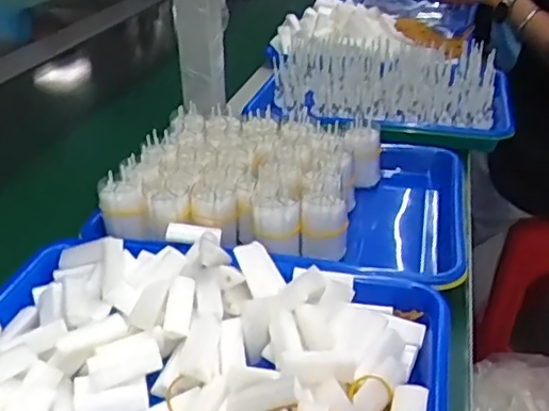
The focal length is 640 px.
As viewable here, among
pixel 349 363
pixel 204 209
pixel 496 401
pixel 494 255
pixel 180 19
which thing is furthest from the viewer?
pixel 494 255

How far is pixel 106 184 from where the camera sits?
0.554 metres

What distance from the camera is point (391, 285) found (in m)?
0.488

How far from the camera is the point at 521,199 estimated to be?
5.318ft

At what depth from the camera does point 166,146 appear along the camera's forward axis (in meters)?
0.636

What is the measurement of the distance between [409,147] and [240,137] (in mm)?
200

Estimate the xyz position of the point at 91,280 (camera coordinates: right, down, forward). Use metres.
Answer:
(-0.140, 0.058, 0.496)

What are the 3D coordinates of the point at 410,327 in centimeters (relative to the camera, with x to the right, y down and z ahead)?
(9.6, 8.6, 45.1)

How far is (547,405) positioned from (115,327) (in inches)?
38.20

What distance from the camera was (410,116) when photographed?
819 millimetres

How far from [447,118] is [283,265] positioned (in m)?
0.421

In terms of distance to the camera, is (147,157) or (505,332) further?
(505,332)

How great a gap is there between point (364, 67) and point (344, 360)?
65.5cm

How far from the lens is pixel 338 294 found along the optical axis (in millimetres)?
459

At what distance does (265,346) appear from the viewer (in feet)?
1.463

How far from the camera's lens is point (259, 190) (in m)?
0.548

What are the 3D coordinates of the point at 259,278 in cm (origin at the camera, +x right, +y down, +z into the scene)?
(-1.1, 5.4, 48.0)

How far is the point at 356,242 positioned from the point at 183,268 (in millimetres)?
236

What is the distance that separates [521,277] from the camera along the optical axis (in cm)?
125.2

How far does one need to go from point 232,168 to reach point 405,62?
490 millimetres

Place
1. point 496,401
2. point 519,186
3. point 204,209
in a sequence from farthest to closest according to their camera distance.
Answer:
point 519,186, point 496,401, point 204,209

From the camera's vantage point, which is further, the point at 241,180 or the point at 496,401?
the point at 496,401

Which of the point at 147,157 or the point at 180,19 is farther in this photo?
the point at 180,19
